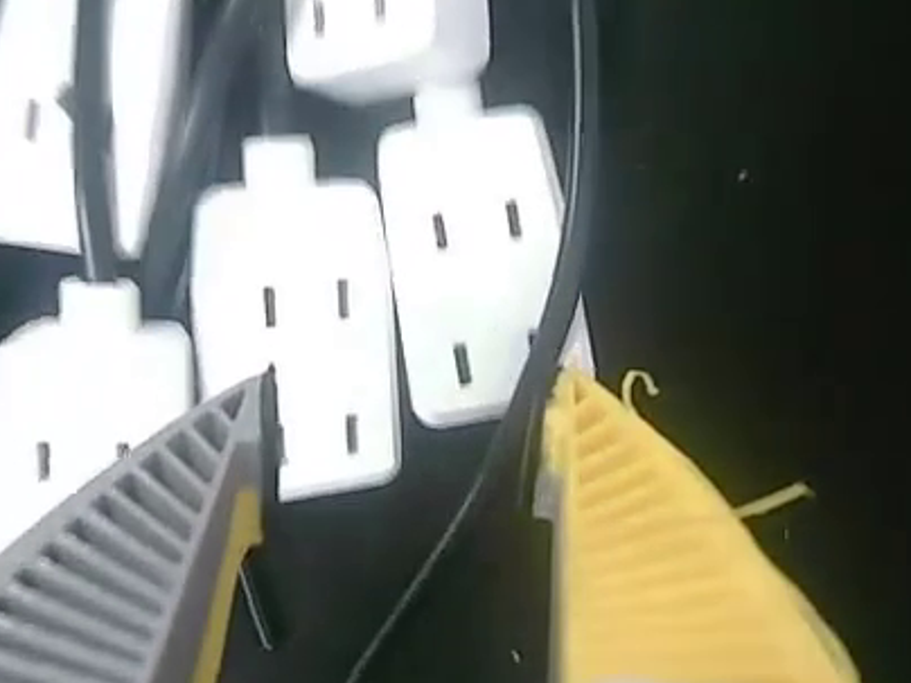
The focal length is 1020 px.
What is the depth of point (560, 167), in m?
0.18
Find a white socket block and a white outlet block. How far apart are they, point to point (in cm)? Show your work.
White socket block: pixel (388, 16), depth: about 16.3 cm
White outlet block: pixel (289, 249), depth: about 16.3 cm
Difference in the image plane: about 4.0 cm
Depth difference = 16.3 - 16.3 = 0.0 cm
Distance = sqrt(difference in the image plane^2 + depth difference^2) = sqrt(4.0^2 + 0.0^2) = 4.0 cm
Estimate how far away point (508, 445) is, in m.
0.17
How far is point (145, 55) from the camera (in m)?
0.17
